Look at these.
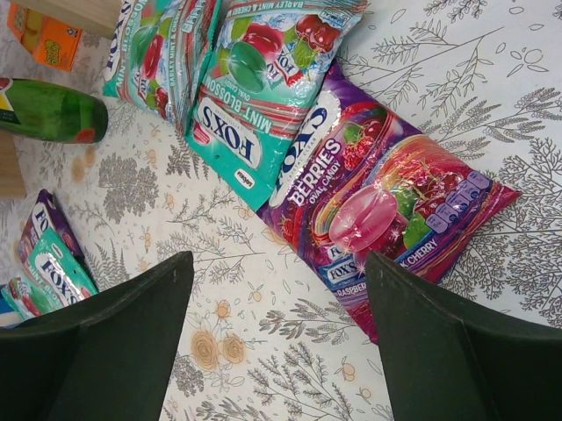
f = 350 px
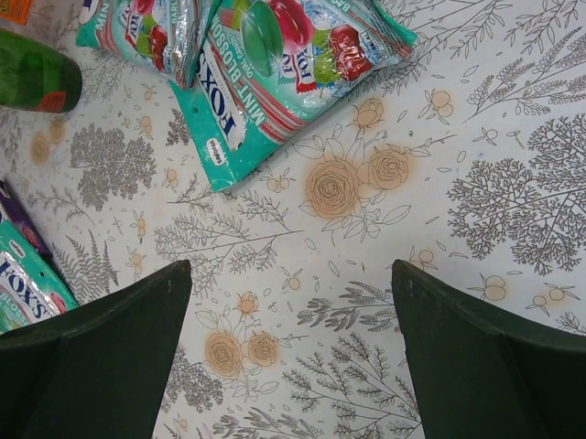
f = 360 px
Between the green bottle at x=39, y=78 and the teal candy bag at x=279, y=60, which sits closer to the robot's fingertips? the teal candy bag
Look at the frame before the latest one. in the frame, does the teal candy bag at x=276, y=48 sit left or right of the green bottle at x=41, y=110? right
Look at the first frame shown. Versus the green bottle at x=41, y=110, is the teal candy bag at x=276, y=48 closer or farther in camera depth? closer
